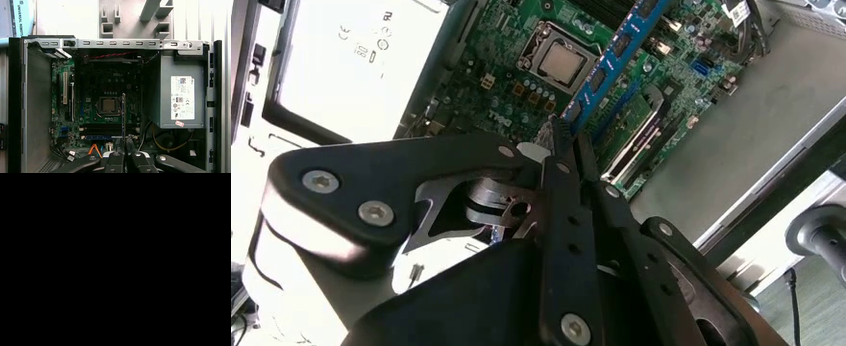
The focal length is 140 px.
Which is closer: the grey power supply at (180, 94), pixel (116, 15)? The grey power supply at (180, 94).
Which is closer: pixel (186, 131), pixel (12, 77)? Pixel (12, 77).
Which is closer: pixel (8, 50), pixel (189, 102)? Pixel (189, 102).
